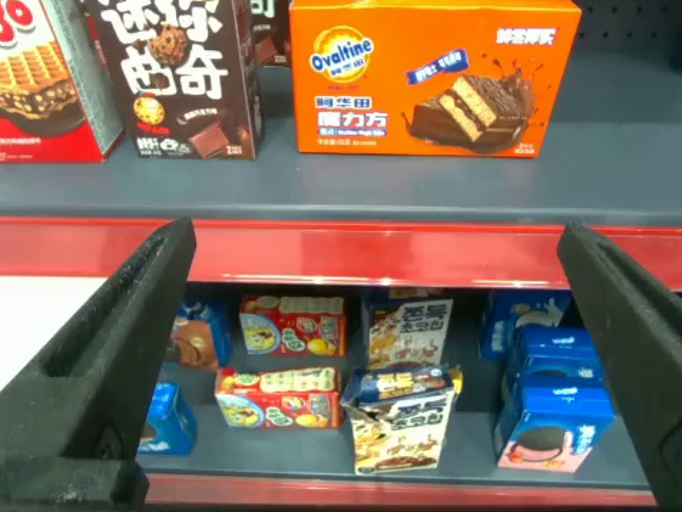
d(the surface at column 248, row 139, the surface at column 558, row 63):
208mm
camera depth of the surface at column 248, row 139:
333mm
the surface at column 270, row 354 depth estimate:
691mm
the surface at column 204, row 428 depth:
628mm
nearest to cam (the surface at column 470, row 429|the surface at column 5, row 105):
The surface at column 5, row 105
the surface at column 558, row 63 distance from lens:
297mm
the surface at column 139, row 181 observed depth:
329mm
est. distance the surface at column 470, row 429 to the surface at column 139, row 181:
507mm
